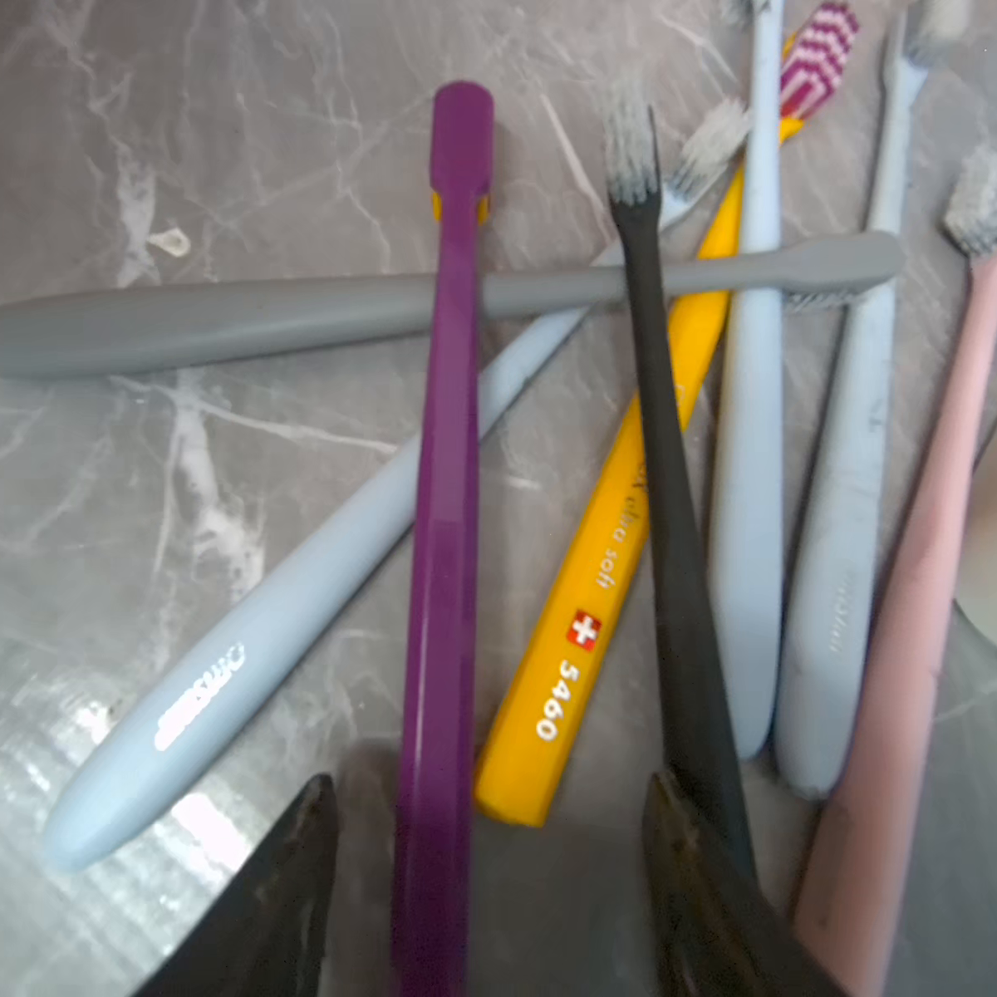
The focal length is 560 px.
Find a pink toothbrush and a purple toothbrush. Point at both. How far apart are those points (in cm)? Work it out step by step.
Pink toothbrush: at (850, 898), depth ≈ 9.4 cm
Purple toothbrush: at (439, 673), depth ≈ 9.0 cm
Offset across the image ≈ 7.8 cm
Depth offset = 9.4 - 9.0 = 0.4 cm
Total distance = √(offset across the image² + depth offset²) = √(7.8² + 0.4²) = 7.8 cm
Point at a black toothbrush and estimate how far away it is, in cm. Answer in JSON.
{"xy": [700, 745], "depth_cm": 9.0}
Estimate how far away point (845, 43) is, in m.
0.126
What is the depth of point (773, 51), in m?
0.130
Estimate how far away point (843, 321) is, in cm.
13.0
